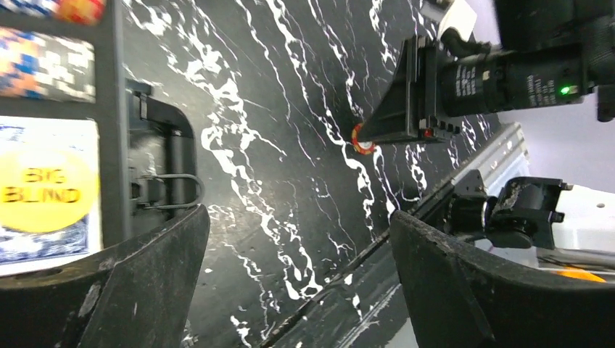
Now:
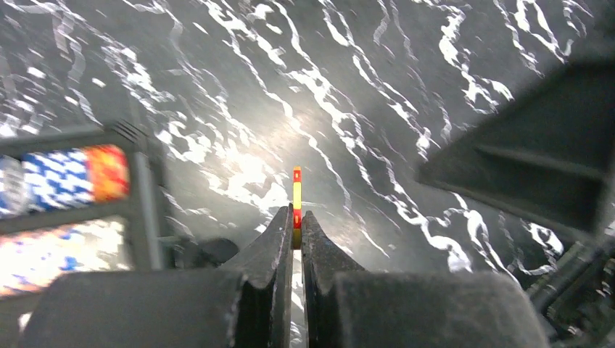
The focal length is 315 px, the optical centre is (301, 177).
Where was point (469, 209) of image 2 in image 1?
[375, 144]
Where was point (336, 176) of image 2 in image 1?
[282, 88]
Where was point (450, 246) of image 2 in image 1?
[360, 168]
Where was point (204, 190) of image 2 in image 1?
[162, 65]
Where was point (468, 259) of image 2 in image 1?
[370, 182]
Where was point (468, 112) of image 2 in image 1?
[382, 69]
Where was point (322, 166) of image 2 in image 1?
[271, 75]
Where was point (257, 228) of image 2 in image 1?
[209, 115]
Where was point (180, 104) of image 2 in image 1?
out of view
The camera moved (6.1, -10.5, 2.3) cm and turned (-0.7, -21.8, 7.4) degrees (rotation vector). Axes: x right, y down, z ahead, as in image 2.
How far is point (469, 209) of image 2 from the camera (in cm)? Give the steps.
Match in image 1: (375, 144)
Lens distortion: small
Without the rotation = (375, 144) rotated by (0.7, 21.8, -7.4) degrees = (515, 114)
Shift in y = 114 - 209 = -95 px
Pixels from centre = 114 - 177 = -63 px
Depth = (focal length * move down - pixels from centre * move ahead) / shift = (315 * (-10.5) - (-63) * 2.3) / (-95) = (-3307.5 - (-144.9)) / (-95) = -3162.6 / (-95) = 33.3 cm
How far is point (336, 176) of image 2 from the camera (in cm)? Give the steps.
Match in image 1: (282, 88)
Lens distortion: small
Without the rotation = (282, 88) rotated by (0.7, 21.8, -7.4) degrees = (393, 75)
Shift in y = 75 - 176 = -101 px
Pixels from centre = 75 - 177 = -102 px
Depth = (focal length * move down - pixels from centre * move ahead) / shift = (315 * (-10.5) - (-102) * 2.3) / (-101) = (-3307.5 - (-234.6)) / (-101) = -3072.9 / (-101) = 30.4 cm
